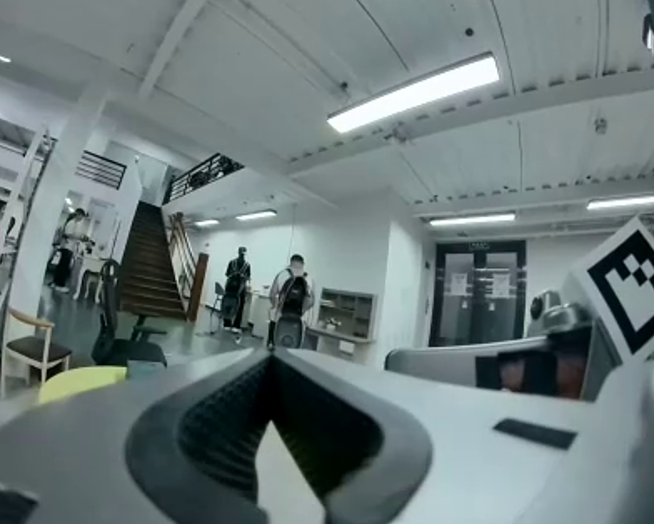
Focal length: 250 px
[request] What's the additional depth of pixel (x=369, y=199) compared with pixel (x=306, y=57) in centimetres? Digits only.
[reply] 226
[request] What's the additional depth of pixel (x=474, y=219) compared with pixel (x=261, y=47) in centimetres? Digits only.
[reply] 232
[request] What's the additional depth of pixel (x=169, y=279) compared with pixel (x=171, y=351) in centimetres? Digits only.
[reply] 123
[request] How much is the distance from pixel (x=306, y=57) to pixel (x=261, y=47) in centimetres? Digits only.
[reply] 34
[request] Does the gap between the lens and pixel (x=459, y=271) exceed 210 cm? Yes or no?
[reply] yes
